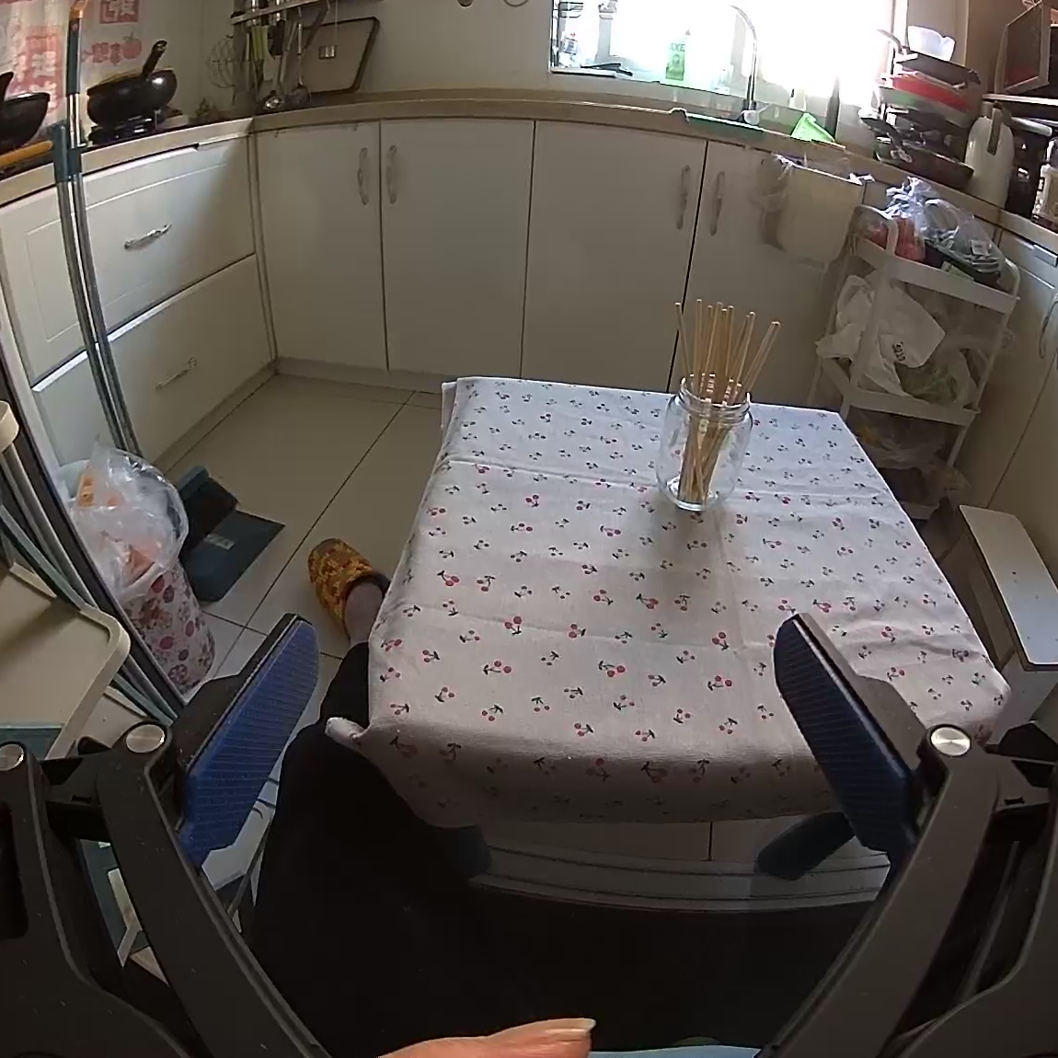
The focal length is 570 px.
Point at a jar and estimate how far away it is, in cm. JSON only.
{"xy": [703, 437], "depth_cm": 50.5}
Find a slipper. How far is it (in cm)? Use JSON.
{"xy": [335, 566], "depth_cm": 91.4}
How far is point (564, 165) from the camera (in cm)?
111.9
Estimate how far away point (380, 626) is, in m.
0.412
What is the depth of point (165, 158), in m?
0.883
